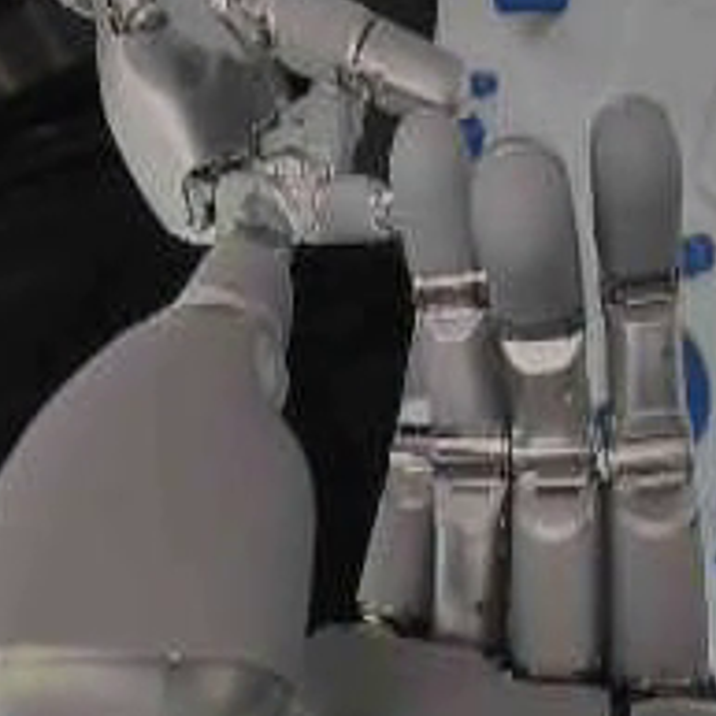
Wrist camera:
Could you figure out which of point (x=591, y=46) and point (x=61, y=183) is farther away? point (x=61, y=183)
Could you figure out which of point (x=714, y=235) and point (x=343, y=365) is farther away? point (x=343, y=365)
Could you figure out which of point (x=157, y=261) and point (x=569, y=94) is farther away? point (x=157, y=261)
what depth is point (x=547, y=31) at
In mm, please. 224
Determine the distance from point (x=157, y=261) to point (x=714, y=235). In mm, please. 960
